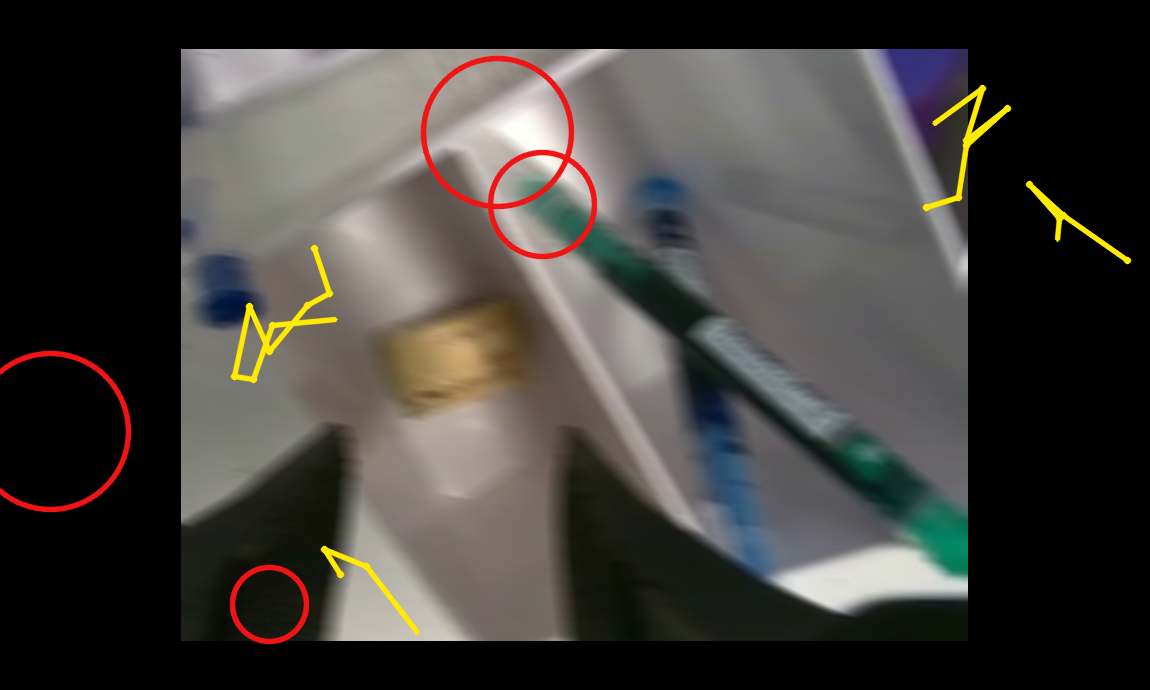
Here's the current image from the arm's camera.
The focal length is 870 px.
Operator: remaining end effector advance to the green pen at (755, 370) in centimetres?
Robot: 1.3 cm
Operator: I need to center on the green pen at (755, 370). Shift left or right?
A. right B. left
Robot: A.
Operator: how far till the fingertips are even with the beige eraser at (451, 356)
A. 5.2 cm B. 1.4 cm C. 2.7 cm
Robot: A.
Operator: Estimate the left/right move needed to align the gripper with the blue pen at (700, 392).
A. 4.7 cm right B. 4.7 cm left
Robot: A.
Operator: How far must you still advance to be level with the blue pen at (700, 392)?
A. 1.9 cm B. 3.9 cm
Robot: A.
